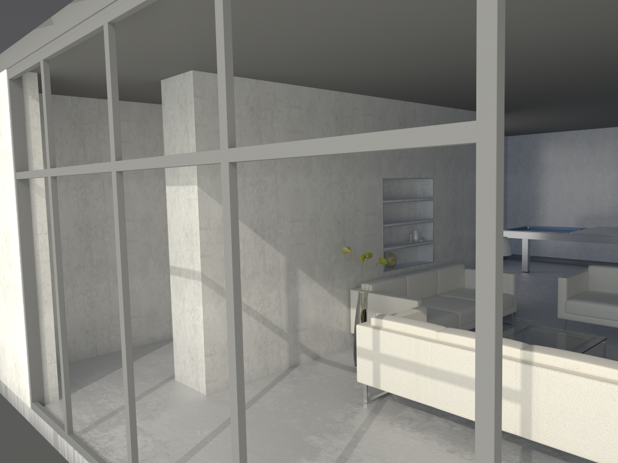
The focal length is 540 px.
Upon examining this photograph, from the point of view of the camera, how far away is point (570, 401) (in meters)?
2.86

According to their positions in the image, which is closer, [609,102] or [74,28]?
[74,28]

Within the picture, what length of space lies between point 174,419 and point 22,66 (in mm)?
2612

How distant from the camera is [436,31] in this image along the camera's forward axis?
122 inches

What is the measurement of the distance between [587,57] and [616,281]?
290 cm

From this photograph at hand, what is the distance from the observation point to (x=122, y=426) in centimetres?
368

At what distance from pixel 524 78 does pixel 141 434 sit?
4.12 meters

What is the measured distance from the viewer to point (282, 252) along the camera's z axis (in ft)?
15.4

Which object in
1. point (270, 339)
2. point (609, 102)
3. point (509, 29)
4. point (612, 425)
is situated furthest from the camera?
point (609, 102)

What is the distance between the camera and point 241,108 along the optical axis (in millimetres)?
4307

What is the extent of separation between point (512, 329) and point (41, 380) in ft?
13.6

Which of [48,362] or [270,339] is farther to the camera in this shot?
[270,339]

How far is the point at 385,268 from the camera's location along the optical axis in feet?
19.3

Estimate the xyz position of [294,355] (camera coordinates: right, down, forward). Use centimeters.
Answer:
(-13, 112, 483)

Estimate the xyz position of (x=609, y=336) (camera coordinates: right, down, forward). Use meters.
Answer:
(3.09, 1.08, 5.51)

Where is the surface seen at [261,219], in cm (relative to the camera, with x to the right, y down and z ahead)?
(-40, -10, 450)

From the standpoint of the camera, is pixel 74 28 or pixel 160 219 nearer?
pixel 74 28

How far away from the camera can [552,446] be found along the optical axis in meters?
2.95

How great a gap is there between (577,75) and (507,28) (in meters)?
1.88

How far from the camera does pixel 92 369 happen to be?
16.0ft

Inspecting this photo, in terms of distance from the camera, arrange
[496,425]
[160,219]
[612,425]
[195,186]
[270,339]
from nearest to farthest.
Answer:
[496,425]
[612,425]
[195,186]
[270,339]
[160,219]

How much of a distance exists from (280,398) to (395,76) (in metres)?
2.74

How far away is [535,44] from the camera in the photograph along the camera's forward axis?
3.47m
